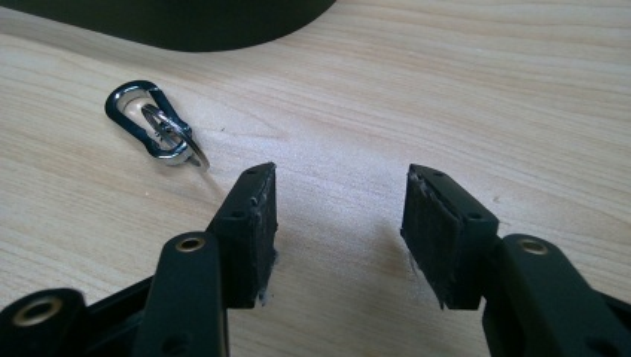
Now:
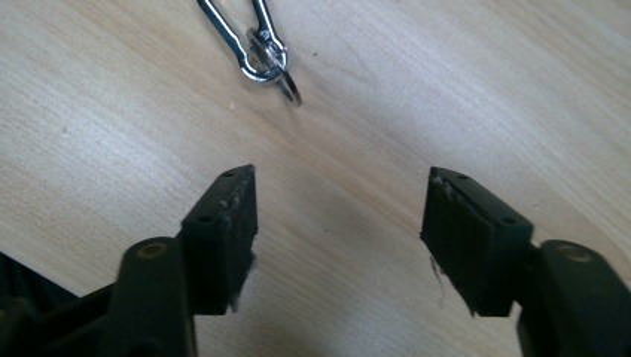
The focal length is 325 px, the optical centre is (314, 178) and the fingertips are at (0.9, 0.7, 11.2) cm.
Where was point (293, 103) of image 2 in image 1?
[205, 169]
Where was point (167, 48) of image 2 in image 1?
[82, 161]
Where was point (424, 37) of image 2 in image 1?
[318, 92]
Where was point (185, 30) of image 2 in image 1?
[100, 143]
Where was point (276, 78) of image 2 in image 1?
[184, 151]
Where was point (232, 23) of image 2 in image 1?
[141, 124]
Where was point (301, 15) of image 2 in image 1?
[202, 104]
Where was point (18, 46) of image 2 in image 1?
out of view
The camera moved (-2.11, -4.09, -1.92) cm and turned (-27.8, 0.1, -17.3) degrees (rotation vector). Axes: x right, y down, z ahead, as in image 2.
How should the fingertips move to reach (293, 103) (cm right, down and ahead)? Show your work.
Match in image 1: (205, 169)
Lens distortion: small
Corrected for the turn = (205, 169) rotated by (27.8, -0.1, 17.3) degrees = (221, -44)
Parallax in y = -44 − 103 = -147 px
Pixels from centre = -44 − 178 = -222 px
Depth = (focal length × move down − pixels from centre × move ahead) / parallax = (325 × (-4.09) − (-222) × (-1.92)) / (-147) = (-1329.25 − 426.24) / (-147) = -1755.49 / (-147) = 11.9 cm
Right of the camera = (x − centre x) × depth / focal length = (293 − 314) × 11.9 / 325 = -0.8 cm
Down from the camera = (y − centre y) × depth / focal length = (103 − 178) × 11.9 / 325 = -2.7 cm
Offset = (right, down, depth) − fingertips = (-0.8, -2.7, 11.9) − (0.9, 0.7, 11.2) = (-1.7, -3.4, 0.7) cm
Is that point where the fingertips would close? no
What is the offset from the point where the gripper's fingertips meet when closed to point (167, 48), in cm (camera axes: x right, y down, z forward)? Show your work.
Match in image 1: (82, 161)
Lens distortion: small
Corrected for the turn = (82, 161) rotated by (27.8, -0.1, 17.3) degrees = (74, -106)
Parallax in y = -106 − 48 = -154 px
Pixels from centre = -106 − 178 = -284 px
Depth = (focal length × move down − pixels from centre × move ahead) / parallax = (325 × (-4.09) − (-284) × (-1.92)) / (-154) = (-1329.25 − 545.28) / (-154) = -1874.53 / (-154) = 12.2 cm
Right of the camera = (x − centre x) × depth / focal length = (167 − 314) × 12.2 / 325 = -5.5 cm
Down from the camera = (y − centre y) × depth / focal length = (48 − 178) × 12.2 / 325 = -4.9 cm
Offset = (right, down, depth) − fingertips = (-5.5, -4.9, 12.2) − (0.9, 0.7, 11.2) = (-6.4, -5.6, 1.0) cm
Is that point where the fingertips would close? no
